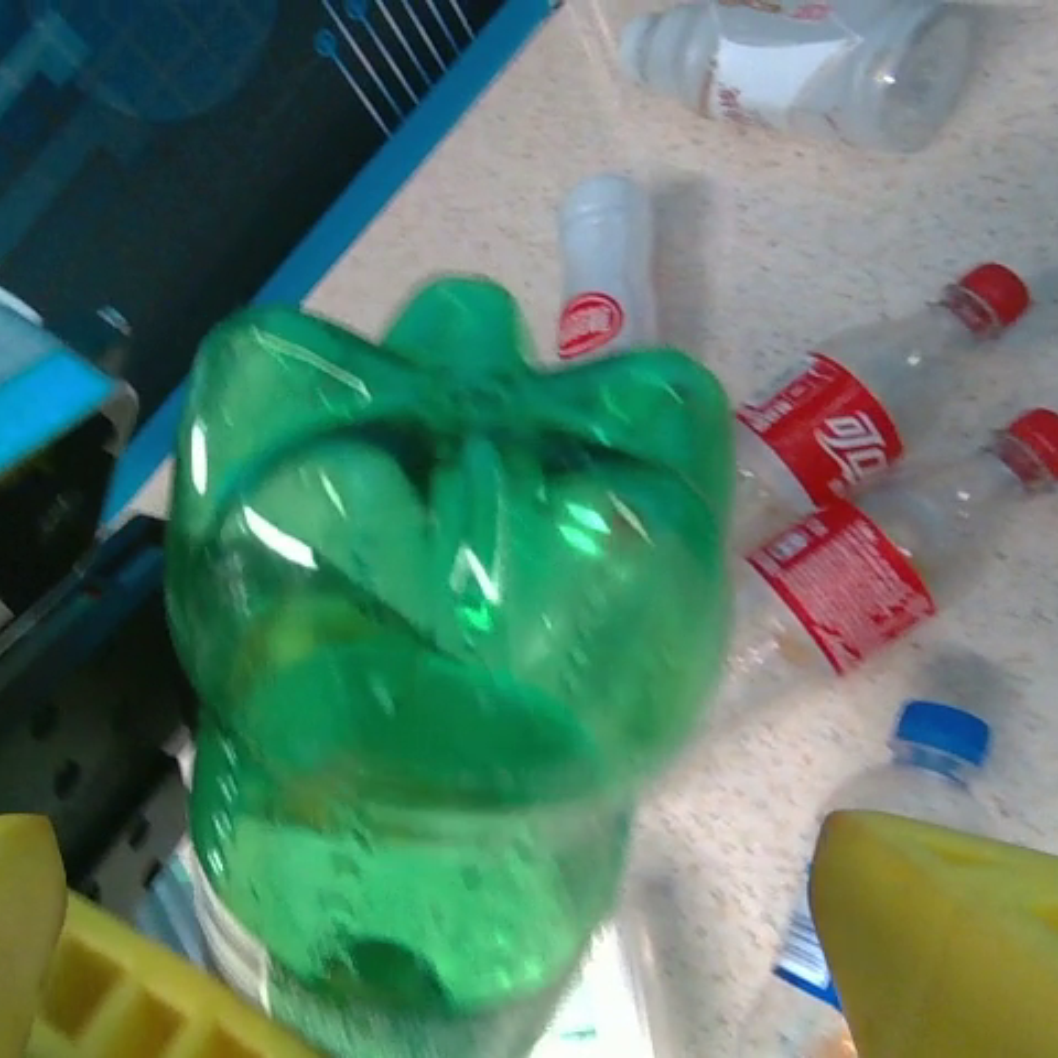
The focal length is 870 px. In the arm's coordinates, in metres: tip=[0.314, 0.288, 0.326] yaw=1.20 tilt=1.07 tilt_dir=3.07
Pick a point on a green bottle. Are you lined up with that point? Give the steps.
Green bottle: at (450, 578)
Spot straight below the gripper: (800, 983)
Error right in the image ≈ 0.013 m, after correcting for the viewing angle (in raw pixels, the point is left of the landing spot)
Error up in the image ≈ 0.021 m
Image right, in the arm's axes = (cos(yaw), sin(yaw)) = (cos(1.20), sin(1.20)) = (0.362, 0.932)
Image up, in the arm's axes = (-sin(yaw), cos(yaw)) = (-0.932, 0.362)
Move = error right × image right + error up × image up = 0.013 × (0.362, 0.932) + 0.021 × (-0.932, 0.362) = (-0.015, 0.020) m
Target = tip + move = (0.314, 0.288) + (-0.015, 0.020) = (0.299, 0.308) m
Distance to move = √((-0.015)² + 0.020²) = 0.025 m
Lined up (within 0.02 m)? 0.025 ≥ 0.02, so no
